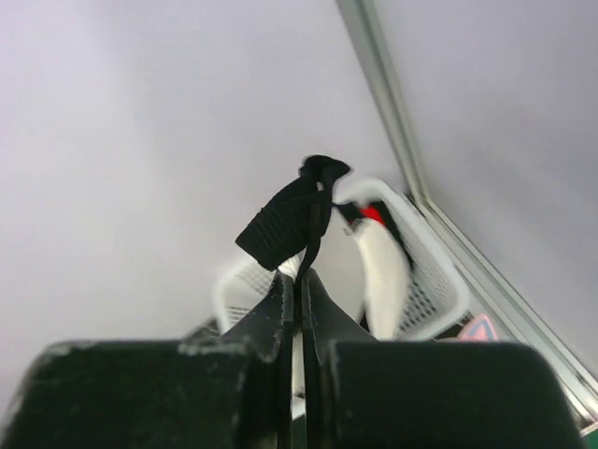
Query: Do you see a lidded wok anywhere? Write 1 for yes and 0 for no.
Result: 0
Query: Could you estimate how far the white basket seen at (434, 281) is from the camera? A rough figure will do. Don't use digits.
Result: twenty-one inches
